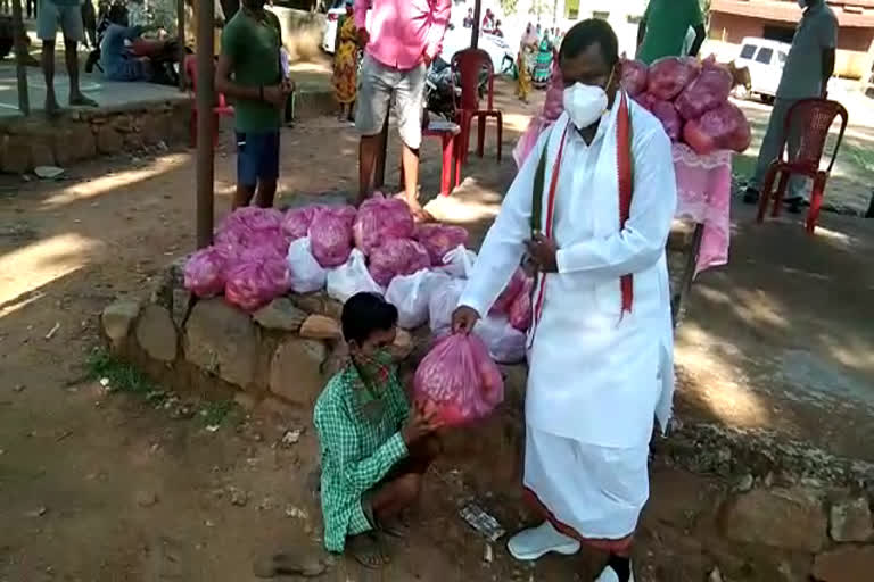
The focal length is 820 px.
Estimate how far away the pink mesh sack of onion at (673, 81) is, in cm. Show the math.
Opposite edges: (647, 73), (697, 73)
True span ≈ 21.5 cm
Span in pixels = 697 - 647 = 50 px
Distance from the camera = focal length · true span / span in pixels = 820 · 21.5 / 50 = 352.6 cm
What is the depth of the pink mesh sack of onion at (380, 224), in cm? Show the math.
Opposite edges: (353, 237), (413, 214)
True span ≈ 28.4 cm
Span in pixels = √((413 - 353)² + (237 - 214)²) = 64 px
Distance from the camera = focal length · true span / span in pixels = 820 · 28.4 / 64 = 363.9 cm
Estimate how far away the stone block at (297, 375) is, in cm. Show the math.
Opposite edges: (297, 337), (297, 403)
True span ≈ 28.0 cm
Span in pixels = 403 - 337 = 66 px
Distance from the camera = focal length · true span / span in pixels = 820 · 28.0 / 66 = 347.9 cm
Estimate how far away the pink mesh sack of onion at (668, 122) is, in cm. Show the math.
Opposite edges: (654, 101), (679, 137)
True span ≈ 19.1 cm
Span in pixels = √((679 - 654)² + (137 - 101)²) = 44 px
Distance from the camera = focal length · true span / span in pixels = 820 · 19.1 / 44 = 356.0 cm
